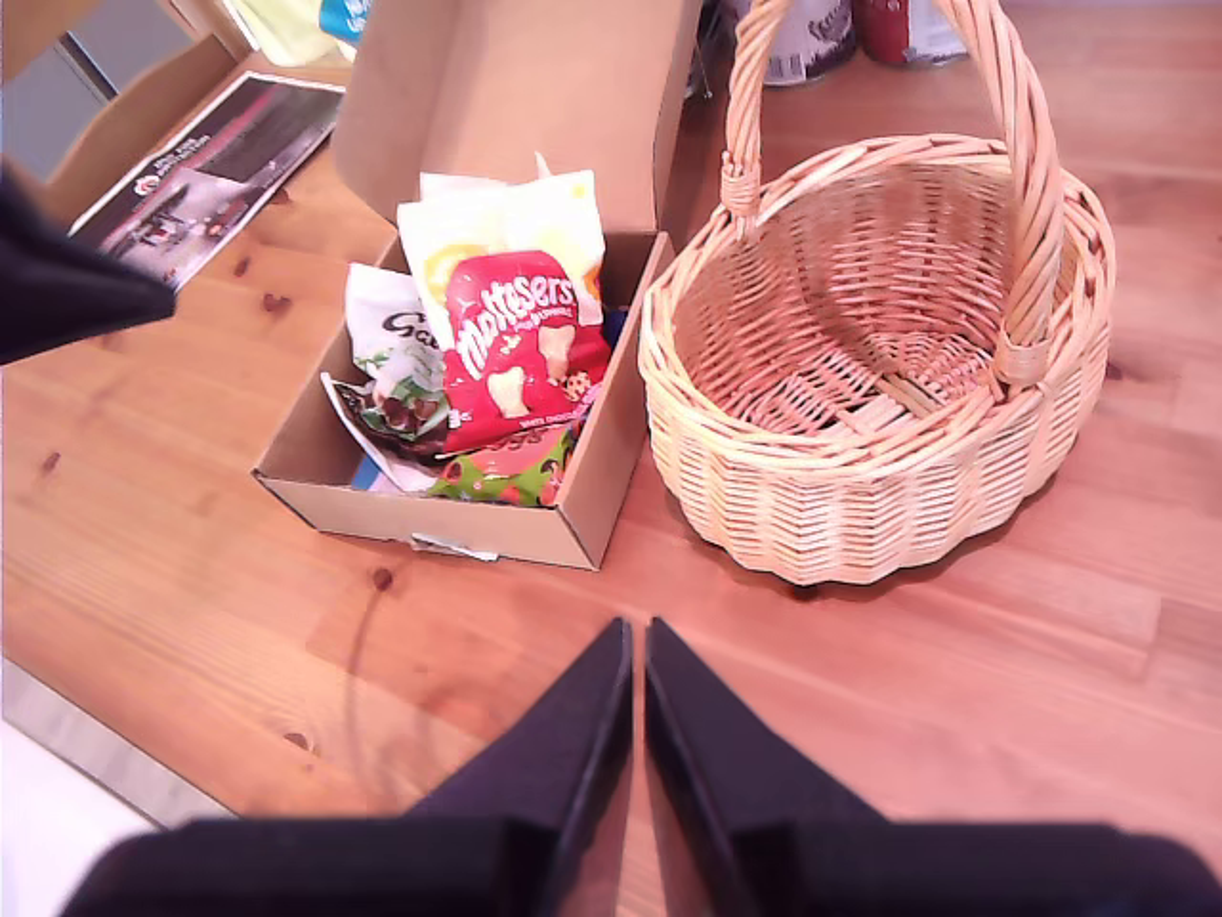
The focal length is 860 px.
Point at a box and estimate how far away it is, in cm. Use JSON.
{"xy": [411, 501], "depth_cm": 46.7}
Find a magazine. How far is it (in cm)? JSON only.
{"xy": [212, 155], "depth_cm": 87.6}
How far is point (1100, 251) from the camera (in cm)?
37.4
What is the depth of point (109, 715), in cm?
51.4
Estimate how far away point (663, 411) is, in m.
0.394
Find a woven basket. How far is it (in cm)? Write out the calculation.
Location: (860, 480)
Opposite edges: (650, 293), (1112, 293)
Size in pixels = 1112 - 650 = 462 px
True size ≈ 19.6 cm
Depth = focal length × true size / size in pixels = 860 × 19.6 / 462 = 36.5 cm
